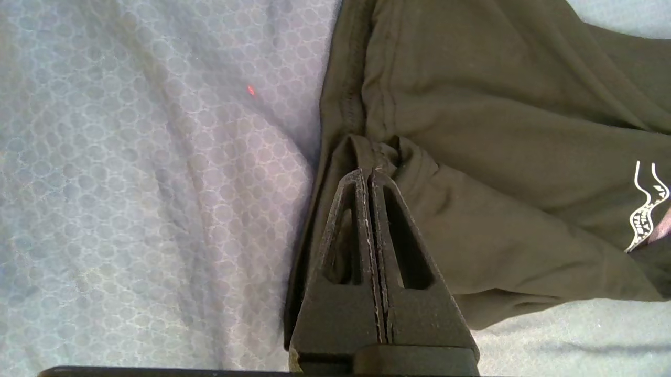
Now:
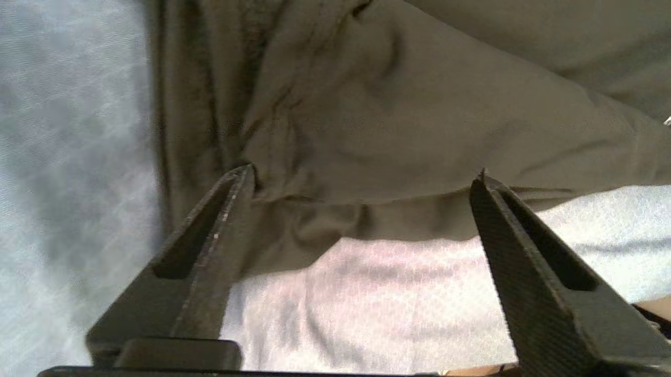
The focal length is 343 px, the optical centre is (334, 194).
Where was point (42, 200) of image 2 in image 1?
[245, 278]
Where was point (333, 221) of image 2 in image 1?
hidden
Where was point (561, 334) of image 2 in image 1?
on the gripper
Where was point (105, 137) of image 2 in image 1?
[275, 240]
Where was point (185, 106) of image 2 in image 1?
[321, 224]
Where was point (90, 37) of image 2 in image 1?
[281, 182]
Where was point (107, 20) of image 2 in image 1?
[291, 174]
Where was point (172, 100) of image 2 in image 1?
[315, 220]
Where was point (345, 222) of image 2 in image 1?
hidden
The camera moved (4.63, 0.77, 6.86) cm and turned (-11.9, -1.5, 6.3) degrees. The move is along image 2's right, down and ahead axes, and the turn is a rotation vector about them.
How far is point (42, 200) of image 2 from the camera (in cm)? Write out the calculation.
Same point in image 1: (245, 278)
Lens distortion: small
Corrected for the turn = (245, 278) rotated by (11.9, 1.5, -6.3) degrees = (263, 213)
Parallax in x = 263 - 42 = 221 px
Pixels from centre = 263 - 334 = -71 px
Depth = (focal length · move right - pixels from centre · move ahead) / parallax = (343 · 4.63 - (-71) · 6.86) / 221 = (1588.09 - (-487.06)) / 221 = 2075.15 / 221 = 9.4 cm
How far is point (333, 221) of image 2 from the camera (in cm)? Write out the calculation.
Same point in image 1: hidden, so can't triangulate
Depth ≈ 15.4 cm
